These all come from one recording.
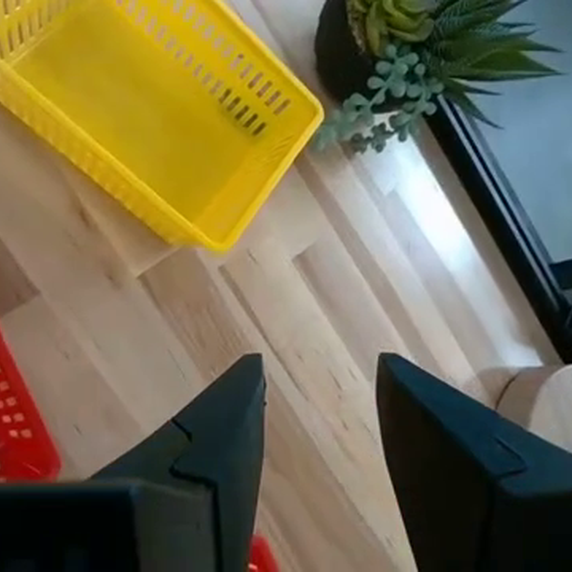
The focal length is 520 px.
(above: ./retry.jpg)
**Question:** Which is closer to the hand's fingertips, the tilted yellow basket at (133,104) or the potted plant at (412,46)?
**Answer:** tilted yellow basket

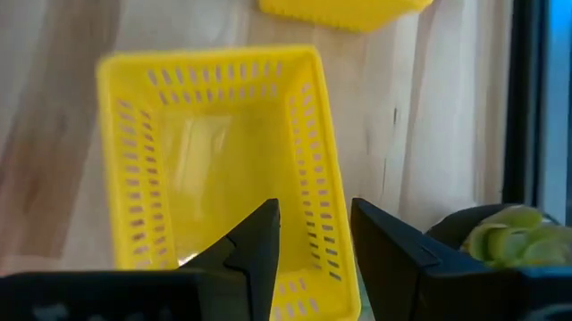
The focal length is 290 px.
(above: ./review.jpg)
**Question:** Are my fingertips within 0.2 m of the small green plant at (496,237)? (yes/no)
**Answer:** Yes.

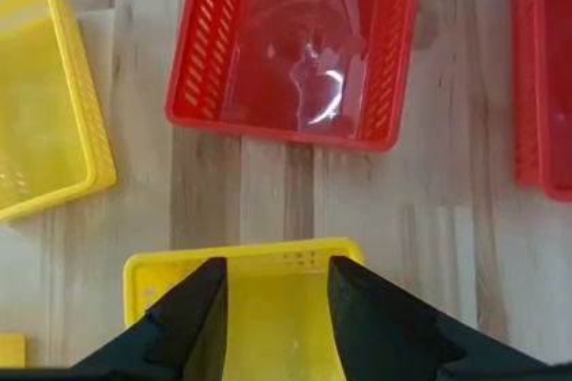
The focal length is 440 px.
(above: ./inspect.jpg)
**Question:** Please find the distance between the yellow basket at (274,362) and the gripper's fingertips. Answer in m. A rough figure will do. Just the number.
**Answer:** 0.16

